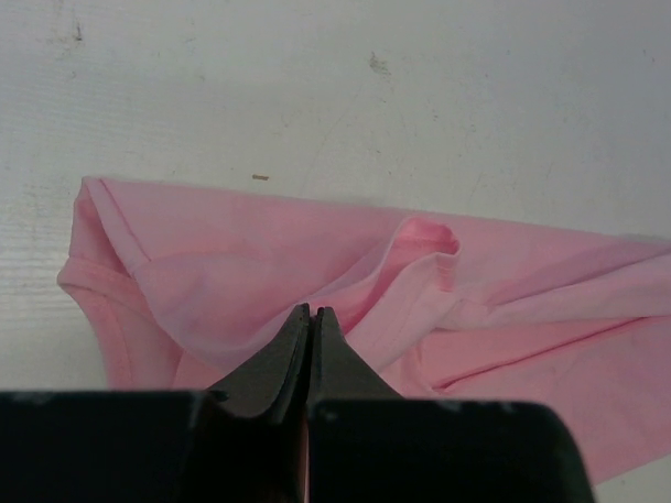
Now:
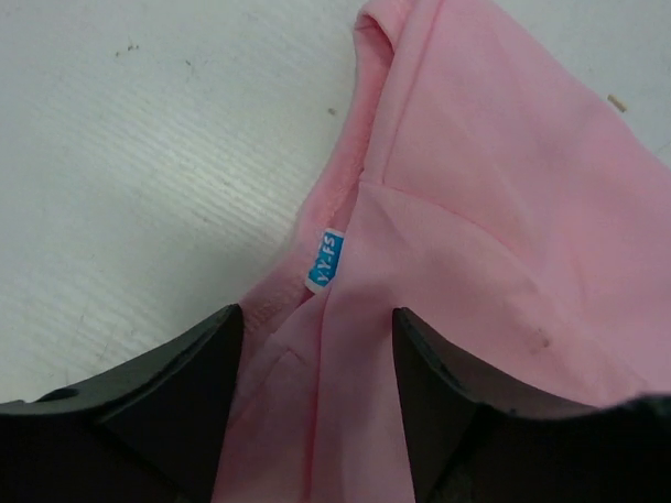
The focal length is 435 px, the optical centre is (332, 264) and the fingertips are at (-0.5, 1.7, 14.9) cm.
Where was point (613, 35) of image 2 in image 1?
[233, 140]
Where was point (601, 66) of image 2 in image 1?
[237, 163]
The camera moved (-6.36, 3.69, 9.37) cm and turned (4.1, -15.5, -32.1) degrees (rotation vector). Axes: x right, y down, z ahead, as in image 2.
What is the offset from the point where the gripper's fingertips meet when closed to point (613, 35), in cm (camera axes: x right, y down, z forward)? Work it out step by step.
In image 1: (233, 140)
Lens distortion: small
Corrected for the turn = (233, 140) rotated by (-4.1, 15.5, 32.1) degrees = (418, 171)
Disparity in x = 418 - 613 = -195 px
Pixels from centre = 418 - 332 = 86 px
Depth = (focal length * move right - pixels from centre * move ahead) / disparity = (435 * (-6.36) - 86 * 9.37) / (-195) = (-2766.6 - 805.82) / (-195) = -3572.42 / (-195) = 18.3 cm
Right of the camera: about 12.0 cm
Down from the camera: about -9.7 cm
Offset = (right, down, depth) - fingertips = (12.0, -9.7, 18.3) - (-0.5, 1.7, 14.9) = (12.5, -11.4, 3.4) cm
Is that point where the fingertips would close? no
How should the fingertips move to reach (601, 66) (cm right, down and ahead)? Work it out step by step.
In image 1: (237, 163)
Lens distortion: small
Corrected for the turn = (237, 163) rotated by (-4.1, 15.5, 32.1) degrees = (409, 192)
Disparity in x = 409 - 601 = -192 px
Pixels from centre = 409 - 332 = 77 px
Depth = (focal length * move right - pixels from centre * move ahead) / disparity = (435 * (-6.36) - 77 * 9.37) / (-192) = (-2766.6 - 721.49) / (-192) = -3488.09 / (-192) = 18.2 cm
Right of the camera: about 11.4 cm
Down from the camera: about -8.4 cm
Offset = (right, down, depth) - fingertips = (11.4, -8.4, 18.2) - (-0.5, 1.7, 14.9) = (11.9, -10.1, 3.3) cm
Is that point where the fingertips would close? no
